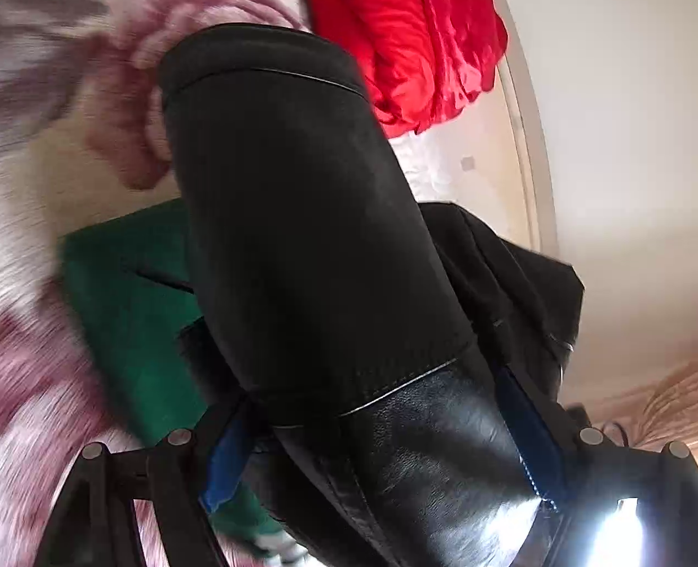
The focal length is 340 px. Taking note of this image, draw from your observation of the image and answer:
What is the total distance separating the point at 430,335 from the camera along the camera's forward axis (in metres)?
0.097

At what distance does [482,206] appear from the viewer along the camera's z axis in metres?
1.173

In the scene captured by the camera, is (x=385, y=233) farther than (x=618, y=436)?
No

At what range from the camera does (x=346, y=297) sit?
9.1cm

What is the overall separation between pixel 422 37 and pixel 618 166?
45.18 inches

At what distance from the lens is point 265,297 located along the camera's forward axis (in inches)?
3.45

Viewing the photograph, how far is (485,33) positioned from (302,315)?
0.738 meters

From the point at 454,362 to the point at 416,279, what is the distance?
2.9cm

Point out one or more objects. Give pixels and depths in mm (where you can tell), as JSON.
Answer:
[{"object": "floral bedspread", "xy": [23, 93]}, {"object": "red garment", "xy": [410, 21], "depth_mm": 442}, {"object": "black leather jacket", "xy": [326, 241], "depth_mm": 90}]

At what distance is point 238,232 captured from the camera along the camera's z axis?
0.286ft

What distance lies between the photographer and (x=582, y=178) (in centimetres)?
110.5

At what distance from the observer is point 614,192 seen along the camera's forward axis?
107.6 centimetres

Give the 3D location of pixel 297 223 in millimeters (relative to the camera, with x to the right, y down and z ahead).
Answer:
(-14, -16, 88)

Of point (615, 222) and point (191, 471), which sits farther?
point (615, 222)

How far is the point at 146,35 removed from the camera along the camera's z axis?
0.172 metres

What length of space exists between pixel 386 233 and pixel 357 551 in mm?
120

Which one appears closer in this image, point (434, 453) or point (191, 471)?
point (191, 471)

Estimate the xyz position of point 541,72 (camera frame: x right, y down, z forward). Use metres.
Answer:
(0.725, -0.823, 0.959)
